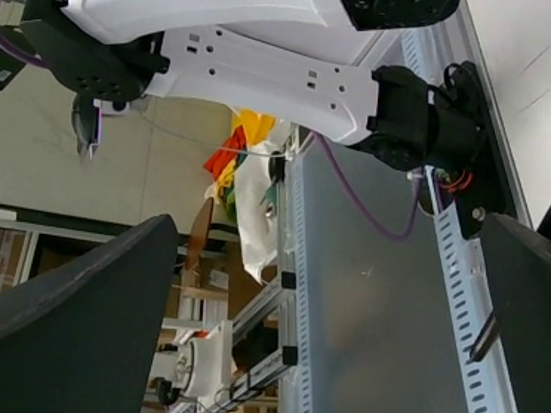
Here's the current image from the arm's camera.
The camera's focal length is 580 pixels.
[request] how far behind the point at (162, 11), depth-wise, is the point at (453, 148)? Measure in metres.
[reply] 0.202
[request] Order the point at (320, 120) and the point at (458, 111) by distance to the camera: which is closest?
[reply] point at (320, 120)
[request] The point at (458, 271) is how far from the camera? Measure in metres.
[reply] 0.585
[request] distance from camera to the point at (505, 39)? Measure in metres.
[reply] 0.578
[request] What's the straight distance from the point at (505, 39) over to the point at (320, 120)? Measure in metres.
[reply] 0.237
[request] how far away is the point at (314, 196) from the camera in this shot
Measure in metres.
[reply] 0.969
